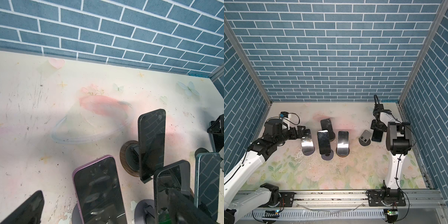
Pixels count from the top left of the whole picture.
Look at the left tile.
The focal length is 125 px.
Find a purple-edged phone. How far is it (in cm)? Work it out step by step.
Location: (97, 190)
Edges: (76, 197), (120, 188)
Size in pixels = √((120 − 76)² + (197 − 188)²) = 45 px
Physical size ≈ 7.2 cm
Distance = focal length × physical size / size in pixels = 125 × 7.2 / 45 = 20.0 cm
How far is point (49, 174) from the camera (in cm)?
28.2
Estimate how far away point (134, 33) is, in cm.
46.2
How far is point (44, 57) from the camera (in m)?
0.435
